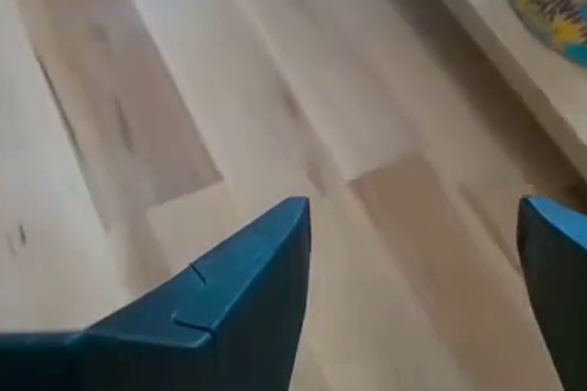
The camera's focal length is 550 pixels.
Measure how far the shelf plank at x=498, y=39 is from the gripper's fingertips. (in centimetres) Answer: Approximately 14.0 cm.
